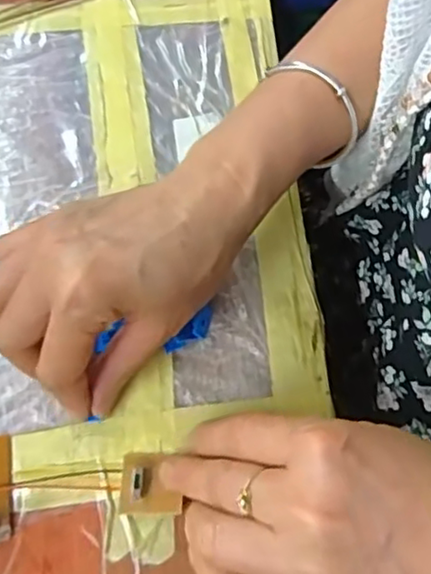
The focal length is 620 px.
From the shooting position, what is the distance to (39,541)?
31.5 centimetres

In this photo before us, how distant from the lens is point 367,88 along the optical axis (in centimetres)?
30.3

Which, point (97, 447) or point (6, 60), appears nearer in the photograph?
point (97, 447)

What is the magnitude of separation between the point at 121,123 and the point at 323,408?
202mm

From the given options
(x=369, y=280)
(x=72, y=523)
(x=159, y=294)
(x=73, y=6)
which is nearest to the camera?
(x=159, y=294)

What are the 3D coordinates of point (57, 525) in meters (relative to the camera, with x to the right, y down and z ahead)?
(-0.069, 0.102, 0.315)

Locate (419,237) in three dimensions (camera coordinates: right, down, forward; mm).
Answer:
(80, -20, 238)

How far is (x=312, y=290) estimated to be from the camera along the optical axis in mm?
340

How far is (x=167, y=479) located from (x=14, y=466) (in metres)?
0.073

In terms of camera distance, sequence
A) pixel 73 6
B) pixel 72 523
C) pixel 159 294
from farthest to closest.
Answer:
pixel 73 6
pixel 72 523
pixel 159 294

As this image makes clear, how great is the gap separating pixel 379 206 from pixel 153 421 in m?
0.166

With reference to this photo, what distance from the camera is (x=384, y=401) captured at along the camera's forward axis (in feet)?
1.110

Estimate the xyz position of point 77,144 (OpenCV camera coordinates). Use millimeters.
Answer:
(-83, -88, 374)

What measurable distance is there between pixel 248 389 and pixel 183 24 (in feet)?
0.801

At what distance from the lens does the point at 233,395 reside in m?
0.325

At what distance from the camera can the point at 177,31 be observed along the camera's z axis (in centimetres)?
40.0

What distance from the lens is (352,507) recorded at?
23.2cm

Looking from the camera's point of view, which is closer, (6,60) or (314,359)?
(314,359)

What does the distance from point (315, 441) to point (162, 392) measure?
105 millimetres

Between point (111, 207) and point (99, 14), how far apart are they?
20.1 cm

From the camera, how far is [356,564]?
233mm

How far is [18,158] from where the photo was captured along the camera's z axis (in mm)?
376
